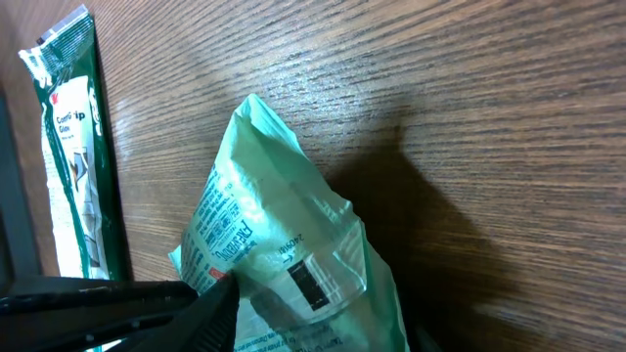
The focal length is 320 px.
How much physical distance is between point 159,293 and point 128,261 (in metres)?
0.113

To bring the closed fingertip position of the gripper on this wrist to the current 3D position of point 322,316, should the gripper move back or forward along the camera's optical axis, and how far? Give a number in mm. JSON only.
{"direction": "back", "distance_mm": 25}

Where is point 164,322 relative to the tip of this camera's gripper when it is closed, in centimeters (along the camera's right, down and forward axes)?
(-6.0, 2.6, 3.5)

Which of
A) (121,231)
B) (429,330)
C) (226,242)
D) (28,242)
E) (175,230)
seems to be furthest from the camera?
(28,242)

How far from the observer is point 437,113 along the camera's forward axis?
0.082m

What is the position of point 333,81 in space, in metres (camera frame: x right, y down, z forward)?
(0.007, -0.030, 0.100)

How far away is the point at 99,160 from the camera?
0.217m

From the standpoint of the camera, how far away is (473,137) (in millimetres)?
77

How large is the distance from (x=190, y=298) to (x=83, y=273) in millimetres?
193

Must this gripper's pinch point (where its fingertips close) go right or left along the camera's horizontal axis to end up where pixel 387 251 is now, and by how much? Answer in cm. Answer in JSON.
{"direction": "right", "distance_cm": 2.4}

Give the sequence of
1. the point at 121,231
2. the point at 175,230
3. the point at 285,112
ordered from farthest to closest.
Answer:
the point at 121,231
the point at 175,230
the point at 285,112

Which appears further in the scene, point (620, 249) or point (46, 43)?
point (46, 43)

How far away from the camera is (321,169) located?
10.8cm

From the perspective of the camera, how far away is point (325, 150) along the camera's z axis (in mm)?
106

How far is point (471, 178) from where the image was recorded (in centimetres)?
7.9

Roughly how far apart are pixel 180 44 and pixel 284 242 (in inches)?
4.89

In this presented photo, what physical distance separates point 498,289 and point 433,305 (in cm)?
1.8

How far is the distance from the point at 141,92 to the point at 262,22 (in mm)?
105

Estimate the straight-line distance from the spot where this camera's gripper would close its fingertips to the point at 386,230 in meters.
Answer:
0.030

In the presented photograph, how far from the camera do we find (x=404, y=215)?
0.092 m

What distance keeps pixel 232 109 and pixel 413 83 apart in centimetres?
7.7

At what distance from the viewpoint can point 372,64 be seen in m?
0.091

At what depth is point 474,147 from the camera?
0.078m

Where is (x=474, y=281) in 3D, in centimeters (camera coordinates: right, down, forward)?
(4.3, 2.8, 8.2)

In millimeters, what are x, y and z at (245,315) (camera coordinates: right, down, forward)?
(-19, 40, 91)

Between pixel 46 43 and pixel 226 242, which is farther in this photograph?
pixel 46 43

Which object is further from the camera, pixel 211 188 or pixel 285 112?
pixel 285 112
